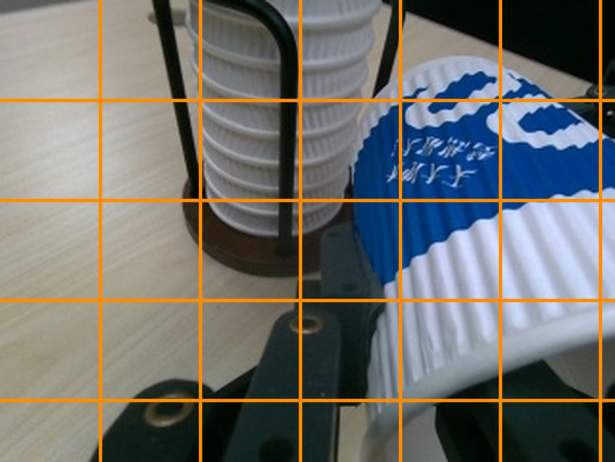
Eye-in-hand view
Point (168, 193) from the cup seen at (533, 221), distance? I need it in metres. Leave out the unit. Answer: 0.221
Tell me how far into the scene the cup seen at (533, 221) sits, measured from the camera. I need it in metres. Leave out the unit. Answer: 0.067
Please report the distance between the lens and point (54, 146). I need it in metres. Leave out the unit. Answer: 0.273
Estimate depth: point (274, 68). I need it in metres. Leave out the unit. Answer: 0.152
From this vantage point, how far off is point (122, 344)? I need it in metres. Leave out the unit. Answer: 0.184
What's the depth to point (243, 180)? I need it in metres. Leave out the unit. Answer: 0.195
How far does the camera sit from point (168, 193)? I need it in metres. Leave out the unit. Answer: 0.252
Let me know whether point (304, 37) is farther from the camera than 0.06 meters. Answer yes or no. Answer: yes
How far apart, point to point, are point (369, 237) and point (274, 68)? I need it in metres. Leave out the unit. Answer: 0.087
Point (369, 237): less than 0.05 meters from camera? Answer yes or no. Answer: no
